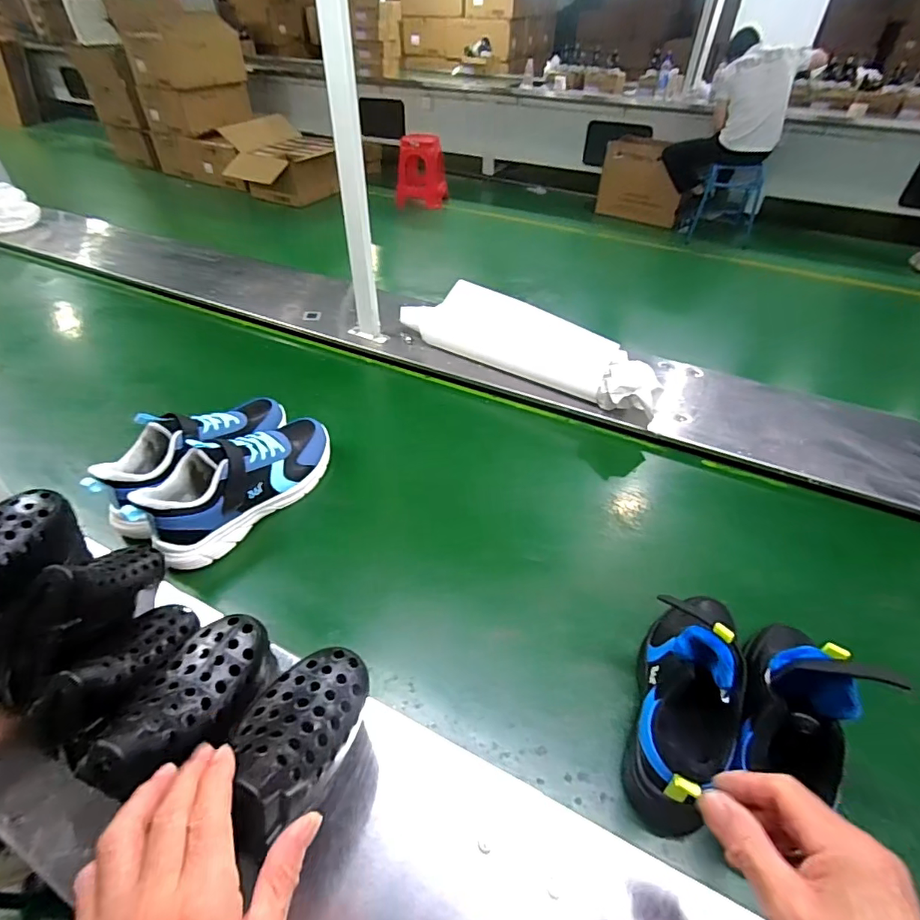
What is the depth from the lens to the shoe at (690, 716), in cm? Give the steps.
Edges: (704, 597), (667, 837)
Physical size across the view ≈ 23.5 cm
Size in pixels = √((704 − 667)² + (837 − 597)²) = 243 px
Focal length ≈ 490 px
Distance = focal length × physical size ÷ size in pixels = 490 × 23.5 ÷ 243 = 47.4 cm
